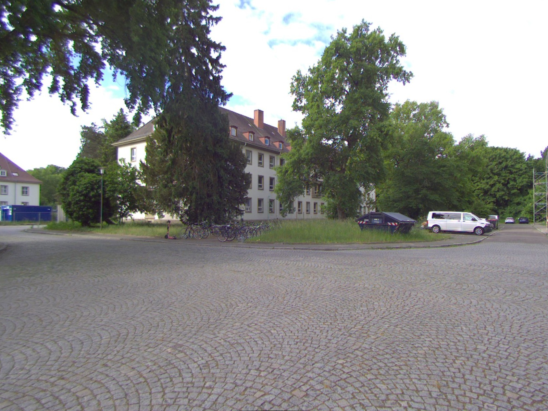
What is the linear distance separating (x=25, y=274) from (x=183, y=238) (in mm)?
11774

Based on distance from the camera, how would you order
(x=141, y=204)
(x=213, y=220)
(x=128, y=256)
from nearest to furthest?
(x=128, y=256), (x=213, y=220), (x=141, y=204)

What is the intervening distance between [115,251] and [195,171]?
53.9ft

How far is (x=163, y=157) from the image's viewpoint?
3130cm

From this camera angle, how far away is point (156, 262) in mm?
9875

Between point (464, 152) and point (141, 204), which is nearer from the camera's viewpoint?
point (141, 204)

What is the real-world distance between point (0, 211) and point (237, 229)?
60.1 metres

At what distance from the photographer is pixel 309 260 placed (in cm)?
1017

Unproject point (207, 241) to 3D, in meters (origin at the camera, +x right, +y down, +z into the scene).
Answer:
(-3.66, 1.93, 18.52)

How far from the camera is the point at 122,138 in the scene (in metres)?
50.1

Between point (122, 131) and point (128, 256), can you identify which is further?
point (122, 131)

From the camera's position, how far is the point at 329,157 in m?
44.2

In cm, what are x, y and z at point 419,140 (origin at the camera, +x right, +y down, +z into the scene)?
(1951, -839, 4520)

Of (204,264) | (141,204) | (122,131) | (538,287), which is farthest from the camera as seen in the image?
(122,131)

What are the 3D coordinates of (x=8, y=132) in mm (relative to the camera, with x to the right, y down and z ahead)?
(-17409, -4611, 22160)

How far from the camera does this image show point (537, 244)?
17.3 m

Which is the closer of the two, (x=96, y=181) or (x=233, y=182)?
(x=96, y=181)

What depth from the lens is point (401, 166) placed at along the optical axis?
153 ft

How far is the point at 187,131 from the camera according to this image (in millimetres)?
27448

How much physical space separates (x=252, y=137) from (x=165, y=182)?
27.5 m

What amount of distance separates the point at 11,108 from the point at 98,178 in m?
9.85

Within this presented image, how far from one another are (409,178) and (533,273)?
4189cm

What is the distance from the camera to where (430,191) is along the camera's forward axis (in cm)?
4688
